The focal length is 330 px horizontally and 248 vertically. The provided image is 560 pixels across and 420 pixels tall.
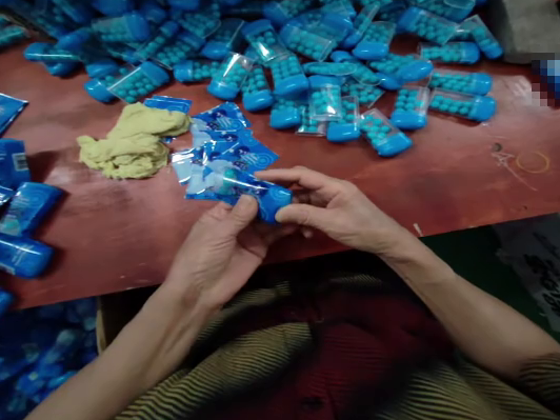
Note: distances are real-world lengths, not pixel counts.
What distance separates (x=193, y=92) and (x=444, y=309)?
383mm

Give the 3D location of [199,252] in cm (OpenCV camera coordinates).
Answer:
(-5.7, 3.7, 25.4)

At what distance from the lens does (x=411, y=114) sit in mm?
354

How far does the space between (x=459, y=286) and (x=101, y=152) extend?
383 mm

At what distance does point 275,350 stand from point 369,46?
0.406 meters

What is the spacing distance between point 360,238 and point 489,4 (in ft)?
1.399

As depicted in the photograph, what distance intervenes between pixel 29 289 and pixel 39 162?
0.177 m

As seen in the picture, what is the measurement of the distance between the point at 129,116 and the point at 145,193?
11.9 centimetres

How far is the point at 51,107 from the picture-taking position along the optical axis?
0.383m

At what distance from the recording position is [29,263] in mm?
347

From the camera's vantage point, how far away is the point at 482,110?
34.7 cm

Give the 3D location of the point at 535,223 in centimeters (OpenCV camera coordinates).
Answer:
(63.0, 3.7, 84.4)

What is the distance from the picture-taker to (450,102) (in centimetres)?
35.2

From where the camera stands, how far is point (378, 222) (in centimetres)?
26.2

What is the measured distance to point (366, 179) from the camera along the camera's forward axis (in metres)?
0.358

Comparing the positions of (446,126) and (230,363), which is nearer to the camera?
(230,363)

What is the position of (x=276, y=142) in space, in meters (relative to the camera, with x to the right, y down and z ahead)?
(-0.004, -0.103, 0.367)

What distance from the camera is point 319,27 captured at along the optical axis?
0.331 metres

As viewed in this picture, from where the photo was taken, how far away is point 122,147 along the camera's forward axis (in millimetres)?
349
